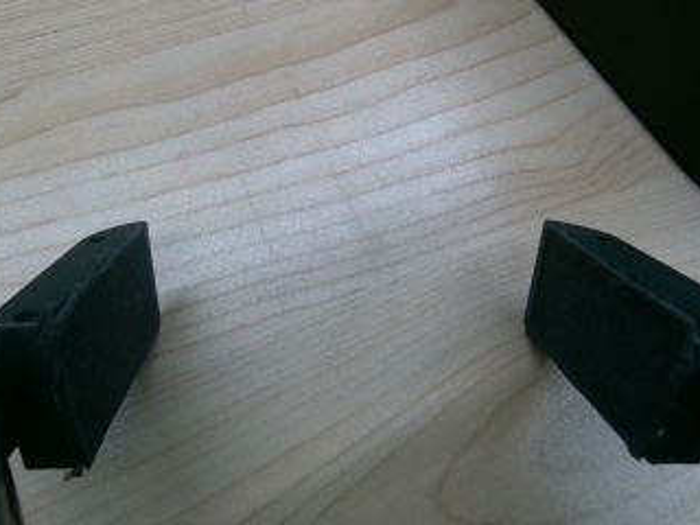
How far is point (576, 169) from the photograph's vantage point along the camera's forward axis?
0.12 metres

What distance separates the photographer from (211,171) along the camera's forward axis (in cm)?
11.4

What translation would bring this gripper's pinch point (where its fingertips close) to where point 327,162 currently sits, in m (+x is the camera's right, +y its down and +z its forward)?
(-0.002, -0.020, 0.010)

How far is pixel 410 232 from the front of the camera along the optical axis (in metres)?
0.11

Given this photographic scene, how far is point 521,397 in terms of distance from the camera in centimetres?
9.8

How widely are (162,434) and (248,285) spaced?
0.03 m

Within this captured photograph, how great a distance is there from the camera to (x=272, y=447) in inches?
3.52

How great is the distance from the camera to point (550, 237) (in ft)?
0.29

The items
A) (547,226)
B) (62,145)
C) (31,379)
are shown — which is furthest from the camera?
(62,145)

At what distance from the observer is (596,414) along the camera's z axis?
9.7 centimetres

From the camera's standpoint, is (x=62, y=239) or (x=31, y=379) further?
(x=62, y=239)

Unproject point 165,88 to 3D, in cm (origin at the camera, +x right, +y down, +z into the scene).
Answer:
(-5.0, -4.7, 12.3)

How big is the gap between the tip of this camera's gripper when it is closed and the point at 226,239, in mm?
24

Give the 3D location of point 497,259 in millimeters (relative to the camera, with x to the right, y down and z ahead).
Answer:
(33, -1, 110)

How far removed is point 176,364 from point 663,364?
0.270 ft

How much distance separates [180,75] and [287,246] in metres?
0.06

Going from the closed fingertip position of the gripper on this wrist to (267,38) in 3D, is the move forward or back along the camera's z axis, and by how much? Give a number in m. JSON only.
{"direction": "forward", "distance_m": 0.026}

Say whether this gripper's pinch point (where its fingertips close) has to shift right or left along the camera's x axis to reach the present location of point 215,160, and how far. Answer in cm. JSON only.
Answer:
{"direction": "left", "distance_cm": 2.9}

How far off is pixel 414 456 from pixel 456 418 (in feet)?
0.04

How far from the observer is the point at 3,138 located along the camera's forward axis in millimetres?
113

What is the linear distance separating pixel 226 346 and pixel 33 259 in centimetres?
4.9

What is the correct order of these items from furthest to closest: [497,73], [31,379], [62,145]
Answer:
[497,73], [62,145], [31,379]

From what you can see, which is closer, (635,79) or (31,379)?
(31,379)

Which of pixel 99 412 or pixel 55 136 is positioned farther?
pixel 55 136

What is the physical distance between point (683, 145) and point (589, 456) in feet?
0.26

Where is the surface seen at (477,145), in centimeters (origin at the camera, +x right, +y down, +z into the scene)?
(3.2, -3.0, 12.3)

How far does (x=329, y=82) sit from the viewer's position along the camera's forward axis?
0.420ft
